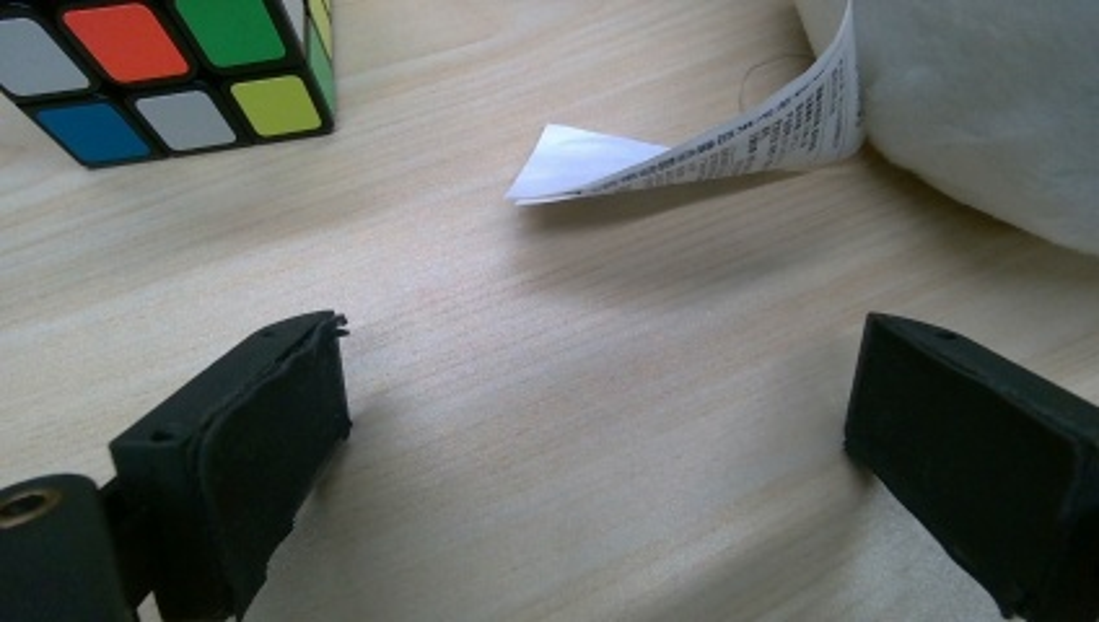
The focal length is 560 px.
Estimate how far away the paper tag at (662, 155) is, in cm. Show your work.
True size ≈ 6.3 cm
Endpoints: (551, 201), (855, 76)
Size in pixels = √((855 − 551)² + (201 − 76)²) = 329 px
Distance = focal length × true size / size in pixels = 560 × 6.3 / 329 = 10.7 cm
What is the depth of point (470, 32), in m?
0.147
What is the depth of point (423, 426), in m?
0.100
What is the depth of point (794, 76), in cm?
14.0
